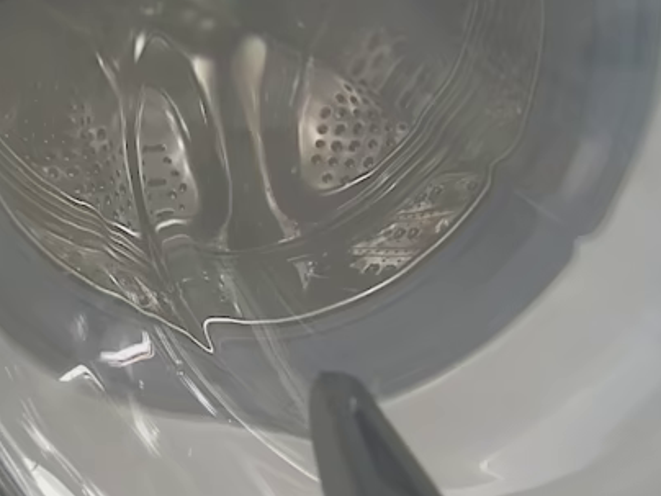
- depth of the spot at (655, 329)
Answer in cm. Reply in plain English.
- Roughly 42.1 cm from the viewpoint.
- What's the depth of the spot at (408, 228) in this frame? Answer in cm. Reply in plain English.
- Looks like 40.6 cm.
- I need to know if the spot at (589, 390) is closer than 25 cm to the camera.
- no
- How far is the spot at (509, 252) from where the picture was taken? Answer in cm. Reply in plain English.
- Around 40.8 cm.
- How distant is the spot at (408, 228) from the spot at (589, 390)? Answer in cm. Reply in plain English.
- approx 12.4 cm
- Find the distance between the spot at (421, 416) and the camera. Answer in cm. Reply in plain English.
- 42.4 cm from the camera.
- How far into the scene is the spot at (444, 12), counting from the camera? Answer in cm. Reply in plain English.
- 36.0 cm or so.
- Determine whether the spot at (483, 264) is located at a distance greater than 20 cm from the camera.
- yes
